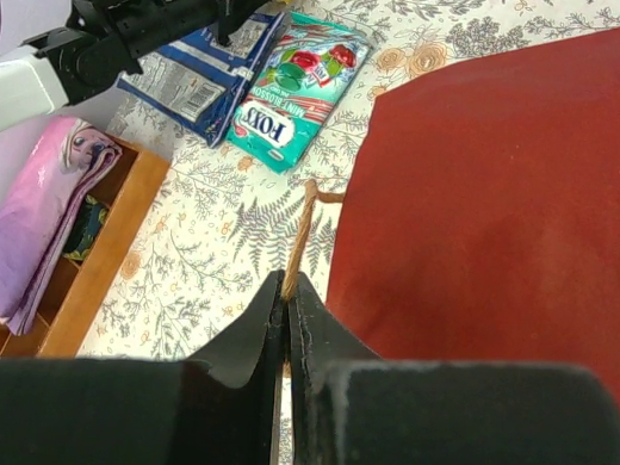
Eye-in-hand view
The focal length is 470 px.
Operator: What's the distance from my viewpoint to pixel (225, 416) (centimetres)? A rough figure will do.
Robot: approximately 4 cm
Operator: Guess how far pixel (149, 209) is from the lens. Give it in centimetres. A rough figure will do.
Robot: approximately 62 cm
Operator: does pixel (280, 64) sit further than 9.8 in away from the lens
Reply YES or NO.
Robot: YES
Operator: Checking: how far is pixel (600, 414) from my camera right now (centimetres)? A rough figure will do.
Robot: approximately 3 cm
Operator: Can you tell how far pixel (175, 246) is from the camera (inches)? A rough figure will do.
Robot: approximately 22 in
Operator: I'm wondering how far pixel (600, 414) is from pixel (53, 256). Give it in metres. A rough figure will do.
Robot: approximately 0.66 m
